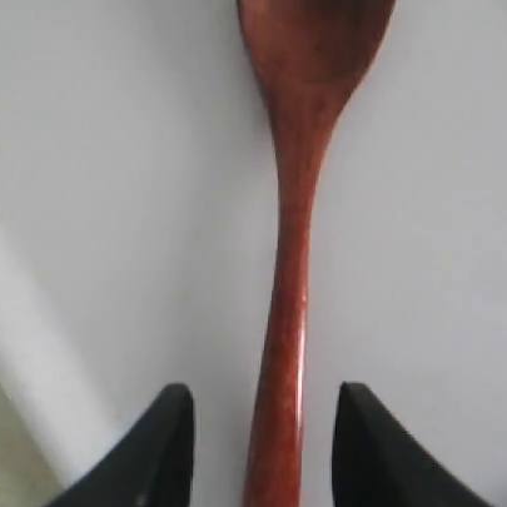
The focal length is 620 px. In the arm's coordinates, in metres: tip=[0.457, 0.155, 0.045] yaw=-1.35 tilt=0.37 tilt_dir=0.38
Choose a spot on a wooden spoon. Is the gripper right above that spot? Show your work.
Wooden spoon: pixel (312, 40)
Where the gripper would land: (272, 392)
Offset right in the image ≈ 0.008 m
Offset up in the image ≈ 0.086 m
Image right, in the arm's axes = (cos(yaw), sin(yaw)) = (cos(-1.35), sin(-1.35)) = (0.219, -0.976)
Image up, in the arm's axes = (-sin(yaw), cos(yaw)) = (0.976, 0.219)
Move = offset right * image right + offset up * image up = 0.008 * (0.219, -0.976) + 0.086 * (0.976, 0.219) = (0.086, 0.011) m
Target = tip + move = (0.457, 0.155) + (0.086, 0.011) = (0.543, 0.166) m
Length of the move = sqrt(0.086^2 + 0.011^2) = 0.087 m
Lined up (within 0.02 m)? 0.087 >= 0.02, so no
